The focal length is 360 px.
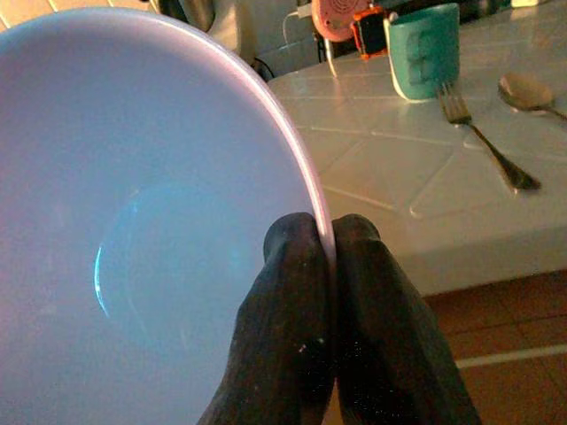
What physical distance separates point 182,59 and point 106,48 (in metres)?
0.024

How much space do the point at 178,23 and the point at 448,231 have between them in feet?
0.695

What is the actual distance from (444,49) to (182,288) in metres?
0.397

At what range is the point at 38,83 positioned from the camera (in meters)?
0.112

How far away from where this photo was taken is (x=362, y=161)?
35.8 cm

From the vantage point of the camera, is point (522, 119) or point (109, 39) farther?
point (522, 119)

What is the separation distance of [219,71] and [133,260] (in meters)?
0.085

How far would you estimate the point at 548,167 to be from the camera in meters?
0.258

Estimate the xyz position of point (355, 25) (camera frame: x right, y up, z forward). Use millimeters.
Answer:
(154, 388, 758)

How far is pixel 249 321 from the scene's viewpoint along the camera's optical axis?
0.062m

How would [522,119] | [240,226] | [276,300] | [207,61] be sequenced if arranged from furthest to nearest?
[522,119] > [240,226] > [207,61] > [276,300]

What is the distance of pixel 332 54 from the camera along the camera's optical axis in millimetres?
871

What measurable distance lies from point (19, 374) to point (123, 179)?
3.22 inches

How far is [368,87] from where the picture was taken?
1.873 ft

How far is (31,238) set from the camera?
0.451ft

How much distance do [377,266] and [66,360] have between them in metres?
0.131

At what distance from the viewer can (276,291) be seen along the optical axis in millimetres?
64

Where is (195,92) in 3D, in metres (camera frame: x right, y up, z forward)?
(-0.026, 0.034, 0.105)

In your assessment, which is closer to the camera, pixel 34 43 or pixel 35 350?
pixel 34 43

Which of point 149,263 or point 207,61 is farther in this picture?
point 149,263

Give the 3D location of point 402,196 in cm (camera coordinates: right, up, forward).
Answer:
(9.5, 1.0, 28.6)

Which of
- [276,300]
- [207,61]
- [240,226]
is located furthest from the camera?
[240,226]

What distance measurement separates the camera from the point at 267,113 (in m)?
0.085
